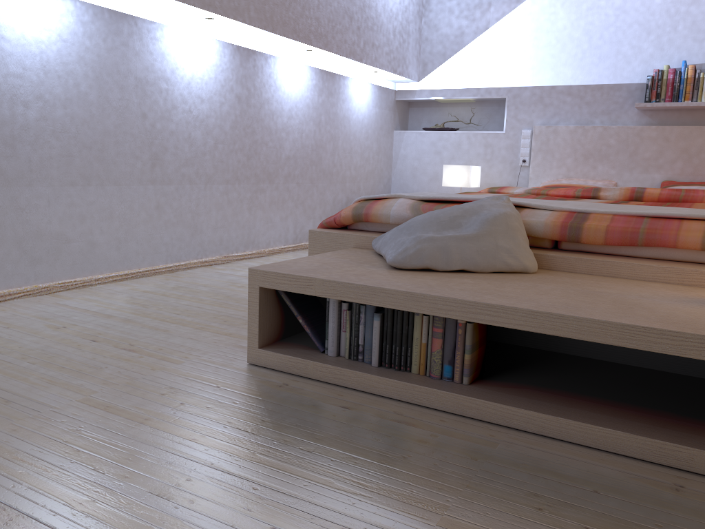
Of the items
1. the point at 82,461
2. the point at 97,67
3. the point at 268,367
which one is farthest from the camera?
the point at 97,67

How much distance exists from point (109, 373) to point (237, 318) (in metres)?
0.73

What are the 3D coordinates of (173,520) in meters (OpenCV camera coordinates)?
(-0.31, 0.45, 1.07)

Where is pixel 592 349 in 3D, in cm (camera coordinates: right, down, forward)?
(75, 27, 192)

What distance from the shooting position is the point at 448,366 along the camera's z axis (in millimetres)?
1656

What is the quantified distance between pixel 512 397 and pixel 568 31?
4.04 m

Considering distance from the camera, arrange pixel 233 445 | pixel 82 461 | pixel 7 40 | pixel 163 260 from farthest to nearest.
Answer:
1. pixel 163 260
2. pixel 7 40
3. pixel 233 445
4. pixel 82 461

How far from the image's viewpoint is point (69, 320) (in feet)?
7.64

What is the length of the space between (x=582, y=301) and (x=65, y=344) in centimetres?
162

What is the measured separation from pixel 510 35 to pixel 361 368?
4066 mm

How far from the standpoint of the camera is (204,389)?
1.69 meters

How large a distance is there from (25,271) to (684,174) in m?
4.22

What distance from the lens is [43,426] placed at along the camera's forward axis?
1.42 meters

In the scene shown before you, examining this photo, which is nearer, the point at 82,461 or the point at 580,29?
the point at 82,461

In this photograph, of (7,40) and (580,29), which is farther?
(580,29)

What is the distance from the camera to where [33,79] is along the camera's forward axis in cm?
260

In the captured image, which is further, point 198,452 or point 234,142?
point 234,142

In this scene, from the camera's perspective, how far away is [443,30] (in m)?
5.23

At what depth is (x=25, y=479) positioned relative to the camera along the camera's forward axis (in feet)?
3.89

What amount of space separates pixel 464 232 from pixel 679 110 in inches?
130

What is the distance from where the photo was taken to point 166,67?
3.21 metres

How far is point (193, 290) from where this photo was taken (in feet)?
9.68

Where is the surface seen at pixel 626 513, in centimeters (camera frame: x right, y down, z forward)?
(51, 47, 115)
